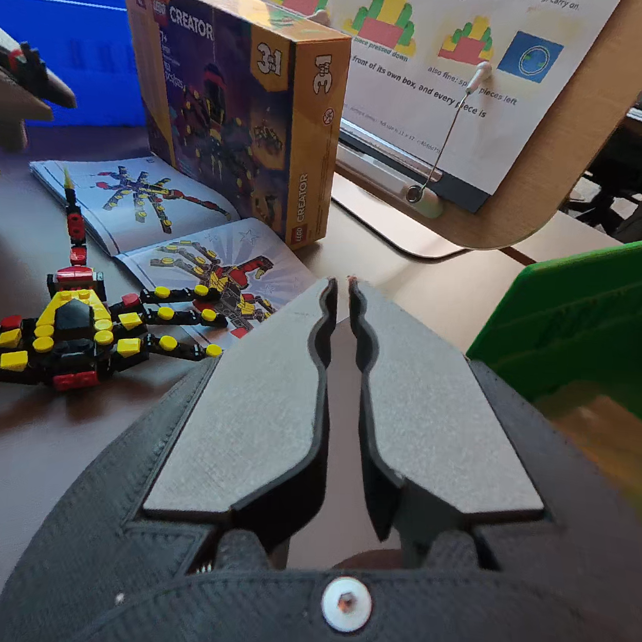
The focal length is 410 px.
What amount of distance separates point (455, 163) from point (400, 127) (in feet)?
0.17

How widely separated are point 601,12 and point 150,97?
0.33 meters

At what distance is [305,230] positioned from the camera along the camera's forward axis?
1.041ft

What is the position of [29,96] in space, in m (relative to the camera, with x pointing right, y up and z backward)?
(-0.121, 0.095, -0.182)

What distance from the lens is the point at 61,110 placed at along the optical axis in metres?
0.41

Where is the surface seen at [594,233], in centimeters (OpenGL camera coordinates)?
(32.0, 10.2, -45.9)

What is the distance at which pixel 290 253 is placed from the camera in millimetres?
310

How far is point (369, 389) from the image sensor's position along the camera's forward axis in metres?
0.09

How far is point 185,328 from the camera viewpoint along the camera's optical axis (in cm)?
24.6

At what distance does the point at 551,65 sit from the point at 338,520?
283 mm

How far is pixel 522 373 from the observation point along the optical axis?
214 mm

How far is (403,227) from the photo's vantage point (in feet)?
1.25

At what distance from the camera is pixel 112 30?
377 millimetres

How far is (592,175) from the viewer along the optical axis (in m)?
1.82

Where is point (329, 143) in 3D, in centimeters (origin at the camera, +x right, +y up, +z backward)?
(0.8, 12.1, -28.2)
